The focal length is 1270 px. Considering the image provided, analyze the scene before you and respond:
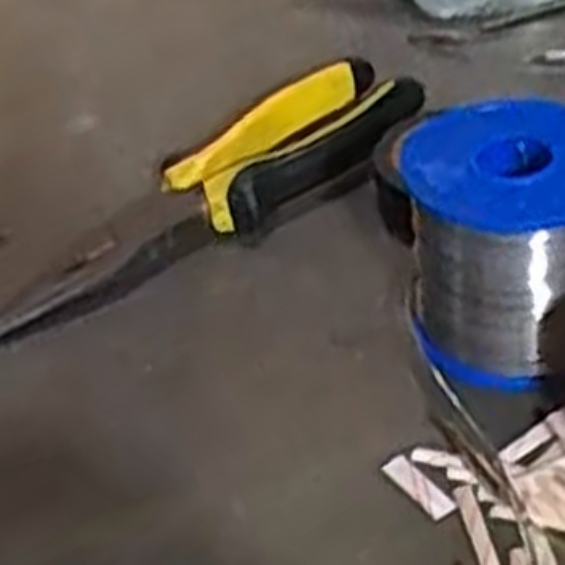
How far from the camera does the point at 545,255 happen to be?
0.360 meters

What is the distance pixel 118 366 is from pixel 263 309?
5.3cm

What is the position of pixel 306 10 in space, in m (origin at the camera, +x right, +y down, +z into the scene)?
(0.011, -0.129, 0.597)

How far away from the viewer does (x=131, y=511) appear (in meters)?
0.354

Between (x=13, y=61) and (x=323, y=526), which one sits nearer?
(x=323, y=526)

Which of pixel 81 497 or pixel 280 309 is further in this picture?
pixel 280 309

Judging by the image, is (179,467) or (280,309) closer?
(179,467)

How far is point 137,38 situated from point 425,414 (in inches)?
10.85

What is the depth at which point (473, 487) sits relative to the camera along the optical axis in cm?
35.6

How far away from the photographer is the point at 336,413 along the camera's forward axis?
1.258 ft

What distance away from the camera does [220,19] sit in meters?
0.601

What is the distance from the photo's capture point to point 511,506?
1.144ft

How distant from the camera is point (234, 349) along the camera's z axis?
1.326ft

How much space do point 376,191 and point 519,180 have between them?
106mm

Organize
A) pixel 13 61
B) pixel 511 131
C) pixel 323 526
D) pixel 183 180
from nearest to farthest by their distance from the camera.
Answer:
pixel 323 526, pixel 511 131, pixel 183 180, pixel 13 61

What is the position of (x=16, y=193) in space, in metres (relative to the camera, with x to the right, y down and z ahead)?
(-0.100, -0.034, 0.492)

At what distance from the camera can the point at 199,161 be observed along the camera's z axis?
0.463 meters

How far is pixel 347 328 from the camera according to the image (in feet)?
1.353

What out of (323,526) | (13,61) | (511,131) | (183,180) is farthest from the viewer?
(13,61)

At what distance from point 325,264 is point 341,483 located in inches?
3.92

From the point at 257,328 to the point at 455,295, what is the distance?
0.066 m

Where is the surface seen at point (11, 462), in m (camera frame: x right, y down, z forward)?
(-0.075, 0.050, 0.369)
